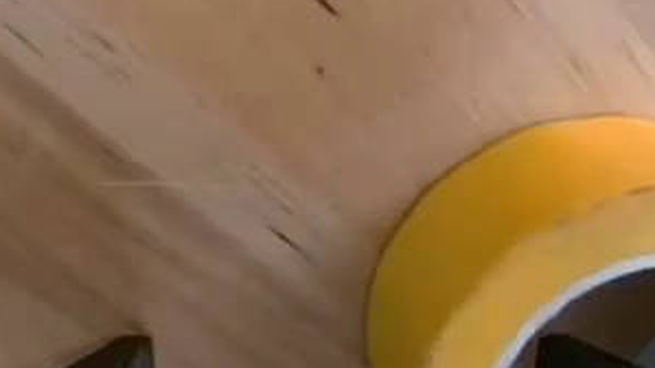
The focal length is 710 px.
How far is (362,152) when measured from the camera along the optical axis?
9.3cm

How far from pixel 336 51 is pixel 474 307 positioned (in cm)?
3.4

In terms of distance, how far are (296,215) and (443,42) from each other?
1.13 inches

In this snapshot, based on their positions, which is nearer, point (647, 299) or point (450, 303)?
point (450, 303)

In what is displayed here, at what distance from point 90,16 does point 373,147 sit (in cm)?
3.8

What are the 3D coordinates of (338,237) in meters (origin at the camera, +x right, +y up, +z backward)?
(0.001, -0.007, -0.097)

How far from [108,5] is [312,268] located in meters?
0.043

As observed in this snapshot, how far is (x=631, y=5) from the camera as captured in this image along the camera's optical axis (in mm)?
91

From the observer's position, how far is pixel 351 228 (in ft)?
0.318

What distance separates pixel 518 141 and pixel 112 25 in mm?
51

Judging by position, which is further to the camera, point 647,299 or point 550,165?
point 647,299

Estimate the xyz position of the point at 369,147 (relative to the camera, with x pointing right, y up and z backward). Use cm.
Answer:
(0.5, 0.4, -9.3)

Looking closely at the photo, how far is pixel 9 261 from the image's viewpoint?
0.091m

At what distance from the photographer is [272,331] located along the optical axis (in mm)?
102

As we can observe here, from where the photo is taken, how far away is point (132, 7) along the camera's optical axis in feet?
0.268

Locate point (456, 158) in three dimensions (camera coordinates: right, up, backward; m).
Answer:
(0.017, 0.003, -0.095)

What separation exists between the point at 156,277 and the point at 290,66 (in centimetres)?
3.4

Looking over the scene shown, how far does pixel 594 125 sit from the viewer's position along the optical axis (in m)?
0.092

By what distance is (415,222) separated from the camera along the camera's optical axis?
93mm

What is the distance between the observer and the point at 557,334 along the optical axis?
0.107 m
